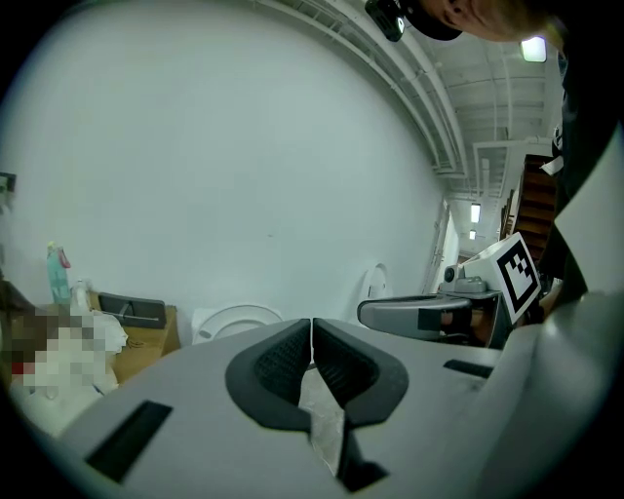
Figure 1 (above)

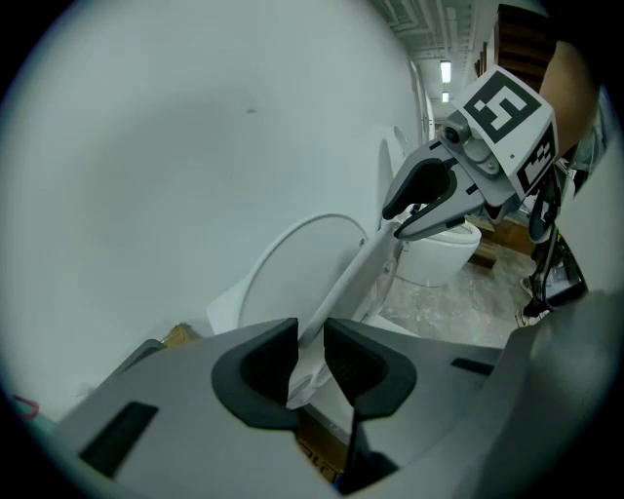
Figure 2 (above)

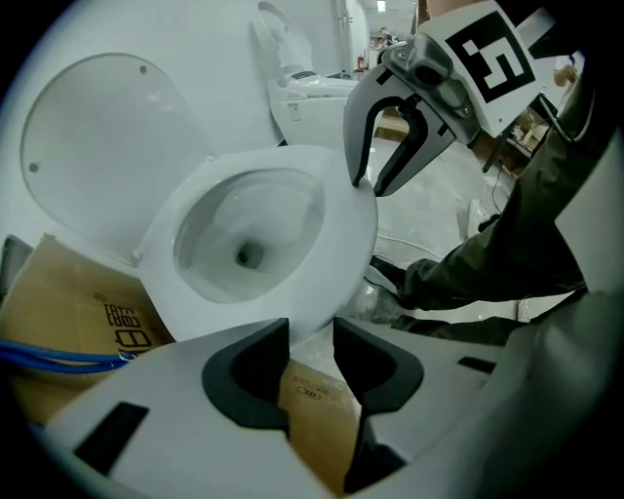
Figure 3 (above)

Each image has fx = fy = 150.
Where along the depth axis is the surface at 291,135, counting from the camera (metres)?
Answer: 0.802
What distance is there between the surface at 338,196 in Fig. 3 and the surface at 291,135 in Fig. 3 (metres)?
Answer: 0.931
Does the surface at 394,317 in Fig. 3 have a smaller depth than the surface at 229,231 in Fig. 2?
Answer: No
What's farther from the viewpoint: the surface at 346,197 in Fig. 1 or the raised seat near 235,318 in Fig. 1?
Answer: surface at 346,197 in Fig. 1
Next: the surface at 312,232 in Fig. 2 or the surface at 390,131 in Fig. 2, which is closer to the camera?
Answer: surface at 312,232 in Fig. 2
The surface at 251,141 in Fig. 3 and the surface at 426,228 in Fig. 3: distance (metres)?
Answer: 1.074
